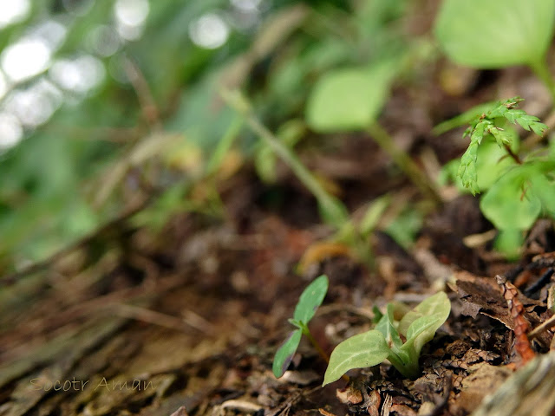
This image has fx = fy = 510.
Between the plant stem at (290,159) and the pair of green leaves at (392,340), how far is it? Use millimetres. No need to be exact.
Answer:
73 millimeters
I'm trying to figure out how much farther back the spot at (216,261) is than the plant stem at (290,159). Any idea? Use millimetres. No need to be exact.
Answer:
63 millimeters
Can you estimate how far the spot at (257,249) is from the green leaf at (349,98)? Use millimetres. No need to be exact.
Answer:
78 millimeters
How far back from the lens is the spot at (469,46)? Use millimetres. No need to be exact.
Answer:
153 millimeters
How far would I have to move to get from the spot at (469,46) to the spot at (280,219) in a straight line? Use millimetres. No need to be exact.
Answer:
115 millimeters
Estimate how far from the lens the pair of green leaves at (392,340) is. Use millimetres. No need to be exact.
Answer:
110 millimeters
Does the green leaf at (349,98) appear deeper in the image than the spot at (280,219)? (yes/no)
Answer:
no
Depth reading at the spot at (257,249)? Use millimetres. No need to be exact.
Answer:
226 millimeters
